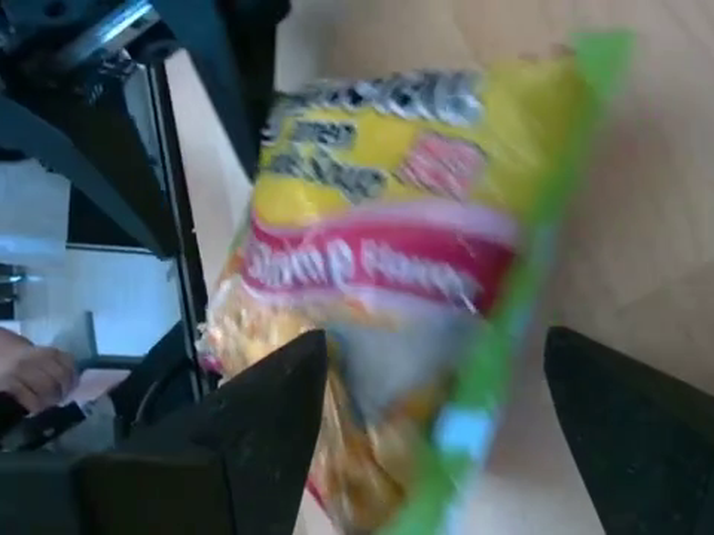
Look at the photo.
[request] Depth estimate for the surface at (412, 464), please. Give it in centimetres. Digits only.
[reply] 9.2
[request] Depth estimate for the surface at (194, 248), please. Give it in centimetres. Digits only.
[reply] 26.6
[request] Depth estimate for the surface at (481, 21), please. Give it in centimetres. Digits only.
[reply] 11.9
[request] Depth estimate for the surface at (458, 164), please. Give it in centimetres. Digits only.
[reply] 9.3
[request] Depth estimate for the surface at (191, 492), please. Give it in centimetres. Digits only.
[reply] 4.7
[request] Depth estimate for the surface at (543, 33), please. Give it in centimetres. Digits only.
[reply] 10.5
